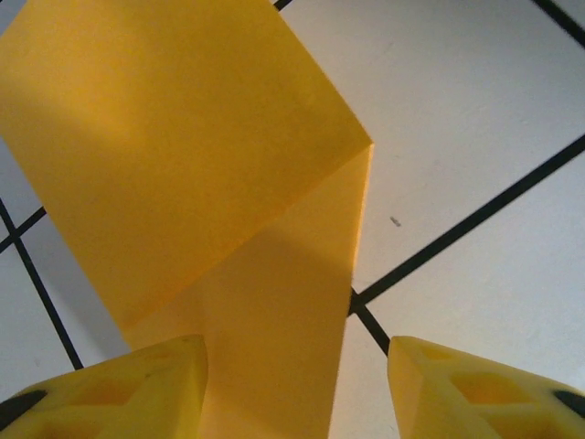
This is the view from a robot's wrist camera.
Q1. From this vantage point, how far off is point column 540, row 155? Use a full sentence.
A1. The camera depth at point column 540, row 155 is 10.5 centimeters.

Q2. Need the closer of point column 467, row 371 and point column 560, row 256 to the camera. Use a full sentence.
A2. Comparing how far point column 467, row 371 and point column 560, row 256 are from the camera, the nearer is point column 467, row 371.

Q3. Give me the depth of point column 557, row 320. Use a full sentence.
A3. From the viewpoint of this photo, point column 557, row 320 is 10.0 centimeters away.

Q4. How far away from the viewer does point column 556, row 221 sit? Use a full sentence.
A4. Point column 556, row 221 sits 10.2 centimeters from the camera.

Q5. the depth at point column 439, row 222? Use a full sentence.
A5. Along the camera's viewing axis, point column 439, row 222 is 11.0 centimeters out.

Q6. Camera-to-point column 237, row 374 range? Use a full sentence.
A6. The camera's distance to point column 237, row 374 comes out to 11.2 centimeters.

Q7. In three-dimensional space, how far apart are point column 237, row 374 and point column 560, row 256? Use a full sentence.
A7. Measured in 3D, the distance from point column 237, row 374 to point column 560, row 256 is 10.1 centimeters.

